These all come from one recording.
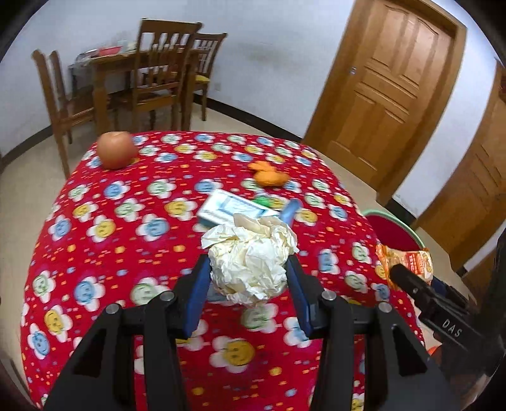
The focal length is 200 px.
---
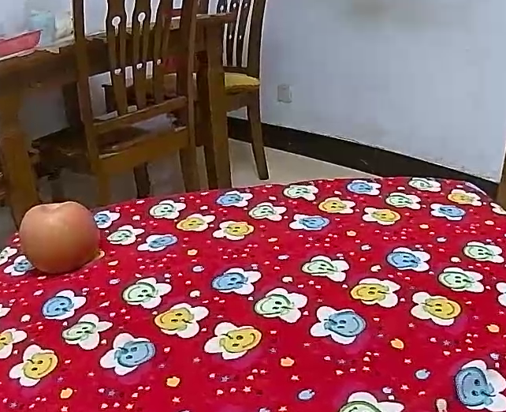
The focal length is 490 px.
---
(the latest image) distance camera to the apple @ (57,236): 41.6 cm
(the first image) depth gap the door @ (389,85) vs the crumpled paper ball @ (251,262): 100.2 cm
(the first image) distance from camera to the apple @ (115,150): 25.0 cm
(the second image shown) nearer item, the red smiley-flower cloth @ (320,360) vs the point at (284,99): The red smiley-flower cloth @ (320,360)
